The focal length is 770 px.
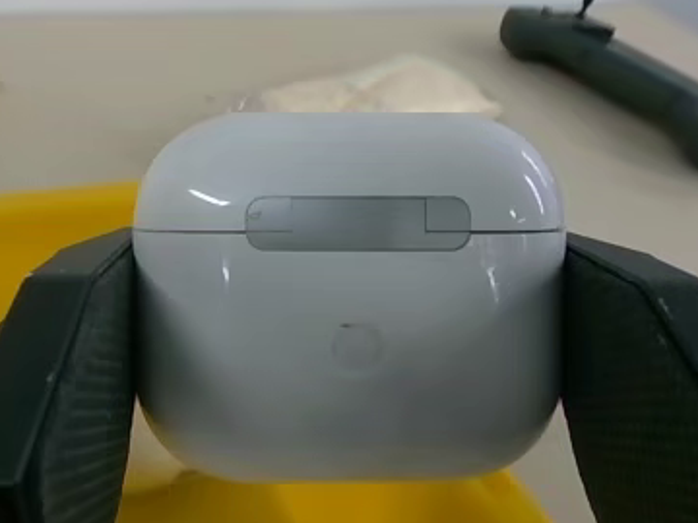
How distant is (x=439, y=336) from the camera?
8.8cm

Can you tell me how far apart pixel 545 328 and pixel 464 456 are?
17 millimetres

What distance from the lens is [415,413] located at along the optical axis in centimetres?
8.9

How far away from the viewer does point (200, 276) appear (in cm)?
8.7

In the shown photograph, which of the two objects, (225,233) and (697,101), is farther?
(697,101)

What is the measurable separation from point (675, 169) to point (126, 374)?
0.492 m

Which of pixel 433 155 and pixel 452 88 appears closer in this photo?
pixel 433 155

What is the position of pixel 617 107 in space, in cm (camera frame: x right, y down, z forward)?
(20.0, -11.6, 57.8)

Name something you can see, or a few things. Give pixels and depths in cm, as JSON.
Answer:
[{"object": "white case", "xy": [349, 297], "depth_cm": 8.7}]

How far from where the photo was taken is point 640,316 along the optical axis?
0.246 feet

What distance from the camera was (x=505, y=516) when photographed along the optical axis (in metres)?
0.165

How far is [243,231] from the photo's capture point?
0.086 meters

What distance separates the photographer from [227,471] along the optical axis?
9.0cm

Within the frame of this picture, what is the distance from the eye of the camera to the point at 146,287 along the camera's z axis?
0.290ft

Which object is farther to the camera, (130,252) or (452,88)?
(452,88)

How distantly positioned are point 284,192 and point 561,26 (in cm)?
59.6

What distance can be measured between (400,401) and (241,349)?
19 mm

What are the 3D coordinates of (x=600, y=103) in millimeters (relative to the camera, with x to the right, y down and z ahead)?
(187, -120, 579)
